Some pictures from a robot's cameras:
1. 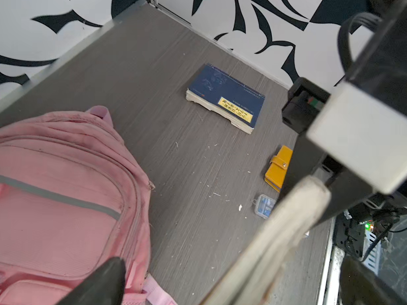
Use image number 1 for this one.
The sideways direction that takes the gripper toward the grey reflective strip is left.
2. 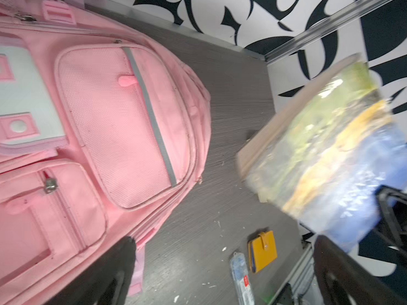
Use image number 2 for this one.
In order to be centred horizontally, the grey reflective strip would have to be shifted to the right.
